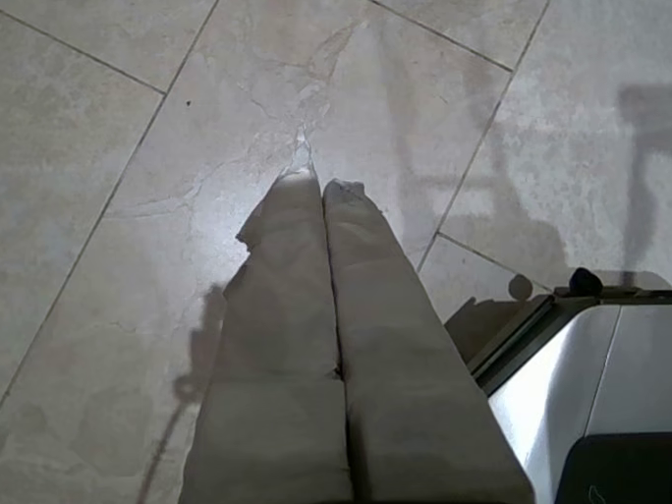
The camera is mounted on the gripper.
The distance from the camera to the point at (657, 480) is 0.483 meters.
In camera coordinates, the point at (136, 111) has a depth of 0.692 meters.
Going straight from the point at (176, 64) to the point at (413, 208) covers 0.312 meters.
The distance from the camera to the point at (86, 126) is 0.684 meters.
